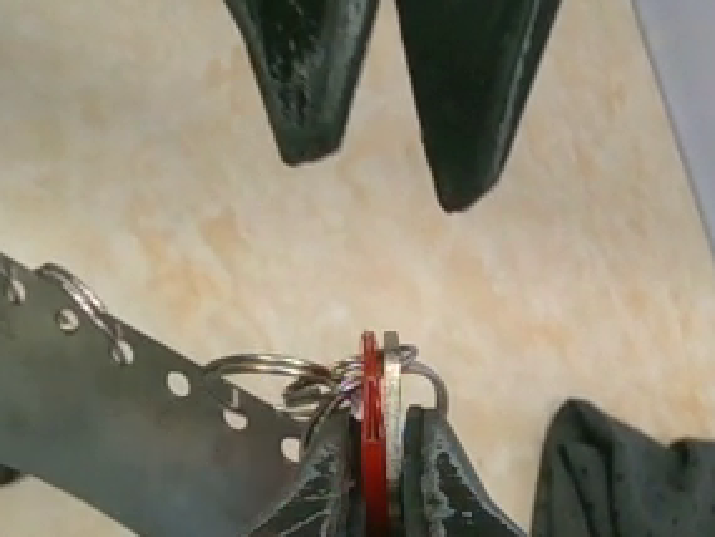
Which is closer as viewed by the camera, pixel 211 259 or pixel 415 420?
pixel 415 420

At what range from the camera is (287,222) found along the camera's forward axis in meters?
0.648

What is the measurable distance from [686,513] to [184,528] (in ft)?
1.833

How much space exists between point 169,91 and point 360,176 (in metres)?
0.132

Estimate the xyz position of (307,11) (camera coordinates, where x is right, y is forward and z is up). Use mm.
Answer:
(-8, 178, 42)

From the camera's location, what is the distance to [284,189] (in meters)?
0.659

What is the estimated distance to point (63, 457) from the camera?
167 millimetres

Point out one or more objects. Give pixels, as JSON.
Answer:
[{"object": "keyring", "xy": [11, 370]}]

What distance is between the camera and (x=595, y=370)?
74.5 centimetres

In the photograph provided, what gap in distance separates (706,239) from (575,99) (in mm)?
161

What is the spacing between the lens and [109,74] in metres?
0.624

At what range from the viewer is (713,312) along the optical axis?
85.6 centimetres

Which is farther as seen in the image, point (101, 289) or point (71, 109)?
point (71, 109)

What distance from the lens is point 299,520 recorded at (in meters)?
0.102

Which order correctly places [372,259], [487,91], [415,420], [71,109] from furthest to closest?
[372,259], [71,109], [487,91], [415,420]

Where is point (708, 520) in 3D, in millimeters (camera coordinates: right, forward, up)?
(221, 667, -159)

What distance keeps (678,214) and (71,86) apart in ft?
1.691

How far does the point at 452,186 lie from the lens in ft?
0.653
